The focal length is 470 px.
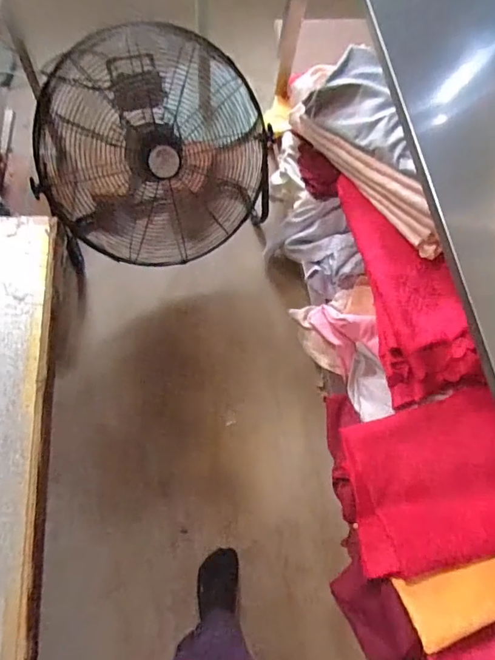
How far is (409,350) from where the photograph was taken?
1005 mm

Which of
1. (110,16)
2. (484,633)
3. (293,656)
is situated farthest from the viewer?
(110,16)

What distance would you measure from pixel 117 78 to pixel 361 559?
118.3cm

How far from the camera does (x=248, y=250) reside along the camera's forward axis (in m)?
1.38

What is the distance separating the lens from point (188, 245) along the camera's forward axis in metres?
1.32

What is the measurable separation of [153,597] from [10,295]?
0.81 metres

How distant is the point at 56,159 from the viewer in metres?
1.28

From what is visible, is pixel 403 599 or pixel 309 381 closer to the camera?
pixel 403 599

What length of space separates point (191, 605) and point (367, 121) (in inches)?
47.16

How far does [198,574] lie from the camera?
1119 millimetres

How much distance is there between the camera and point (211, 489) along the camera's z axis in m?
1.18

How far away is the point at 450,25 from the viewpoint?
132.9 cm

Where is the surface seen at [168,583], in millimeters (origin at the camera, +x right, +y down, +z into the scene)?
(-182, 588, 1095)

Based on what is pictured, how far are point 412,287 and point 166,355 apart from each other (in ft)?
2.14

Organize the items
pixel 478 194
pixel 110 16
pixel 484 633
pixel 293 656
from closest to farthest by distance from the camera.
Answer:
pixel 484 633 → pixel 293 656 → pixel 110 16 → pixel 478 194

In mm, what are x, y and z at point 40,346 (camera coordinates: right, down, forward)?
(-263, 20, 600)

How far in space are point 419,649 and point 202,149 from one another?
1240mm

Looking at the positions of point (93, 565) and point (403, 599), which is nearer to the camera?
point (403, 599)

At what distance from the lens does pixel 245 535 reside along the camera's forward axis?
1.16 meters

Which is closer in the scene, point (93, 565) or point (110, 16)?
point (93, 565)

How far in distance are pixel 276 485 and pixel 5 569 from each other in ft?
2.52

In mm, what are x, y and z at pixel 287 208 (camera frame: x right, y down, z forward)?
(115, -346, 1347)

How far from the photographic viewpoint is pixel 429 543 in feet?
2.99
